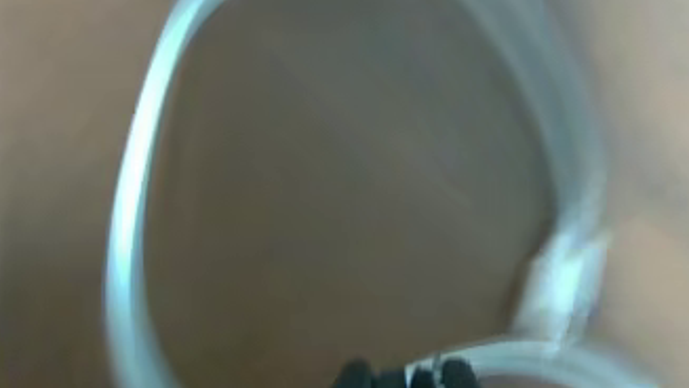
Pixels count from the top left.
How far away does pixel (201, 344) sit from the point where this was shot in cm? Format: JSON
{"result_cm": 11.9}
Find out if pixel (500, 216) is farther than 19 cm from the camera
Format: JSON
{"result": false}
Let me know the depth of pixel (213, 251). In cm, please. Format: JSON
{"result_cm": 12.1}
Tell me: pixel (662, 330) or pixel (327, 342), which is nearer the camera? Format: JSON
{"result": "pixel (327, 342)"}
